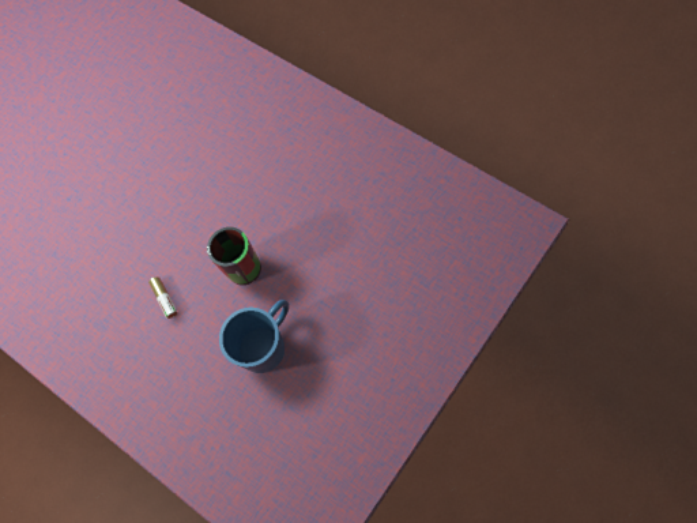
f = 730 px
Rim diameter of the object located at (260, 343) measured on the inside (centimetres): 7 cm
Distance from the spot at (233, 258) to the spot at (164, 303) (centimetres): 12 cm
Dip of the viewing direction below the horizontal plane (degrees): 68 degrees
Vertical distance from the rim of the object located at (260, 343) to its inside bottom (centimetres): 7 cm
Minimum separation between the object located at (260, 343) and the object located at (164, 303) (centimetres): 10 cm
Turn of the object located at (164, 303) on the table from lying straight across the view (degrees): 59 degrees
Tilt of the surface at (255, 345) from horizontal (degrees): 0 degrees
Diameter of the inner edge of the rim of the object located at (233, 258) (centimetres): 5 cm
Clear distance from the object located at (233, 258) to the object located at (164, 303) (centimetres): 9 cm
